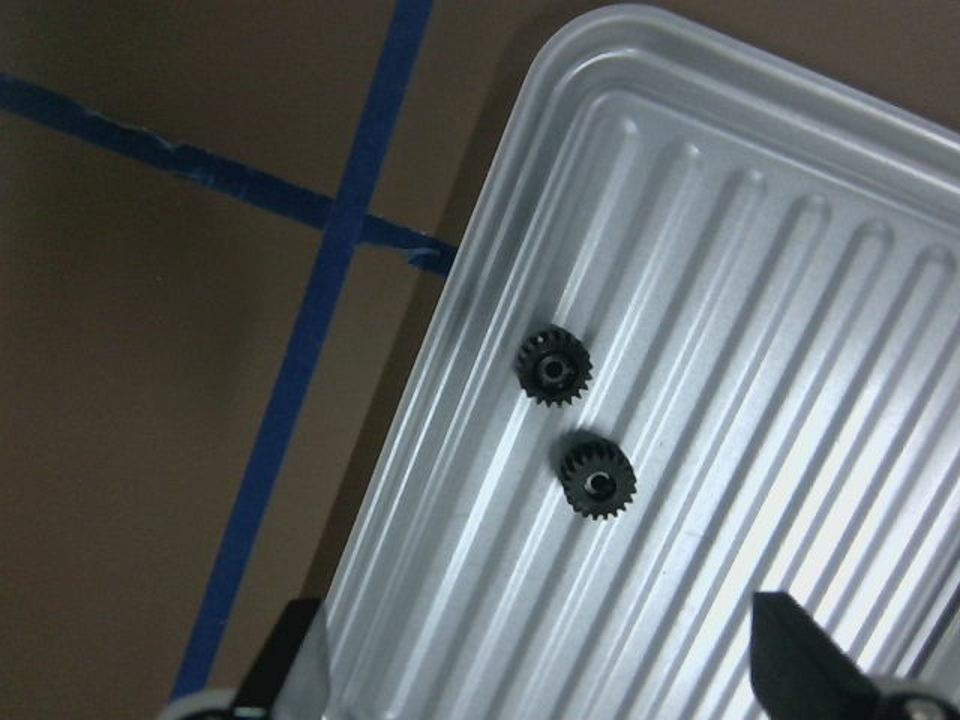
the small black toothed bearing gear located at (555, 366) aperture needed: 0.8 inches
the ribbed metal tray located at (735, 221) ↔ the small black toothed bearing gear located at (555, 366) distance: 2.5 inches
depth to the small black toothed bearing gear located at (555, 366): 7.7 inches
